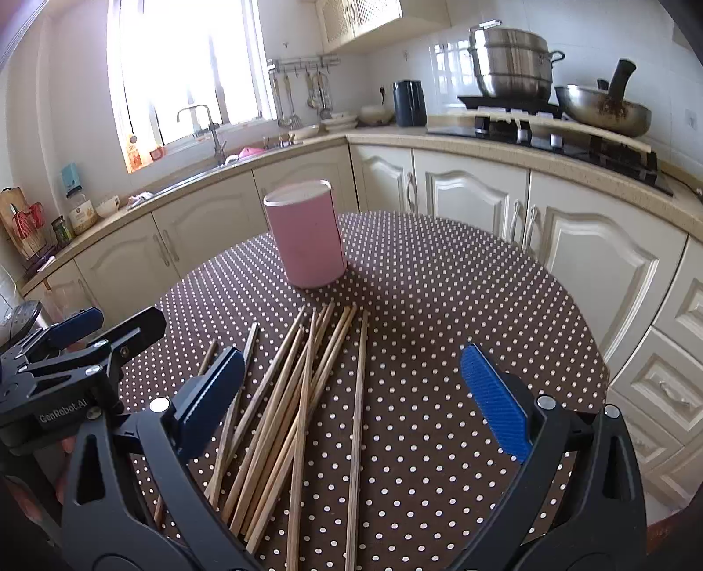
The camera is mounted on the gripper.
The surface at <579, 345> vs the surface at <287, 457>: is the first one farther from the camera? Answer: yes
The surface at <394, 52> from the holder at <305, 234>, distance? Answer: ~164.3 centimetres
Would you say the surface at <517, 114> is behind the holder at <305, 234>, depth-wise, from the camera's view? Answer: yes
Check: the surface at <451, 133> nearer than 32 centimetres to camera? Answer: no
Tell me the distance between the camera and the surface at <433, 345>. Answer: ~23.0 centimetres
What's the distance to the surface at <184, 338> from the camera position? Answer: ~28.2 centimetres
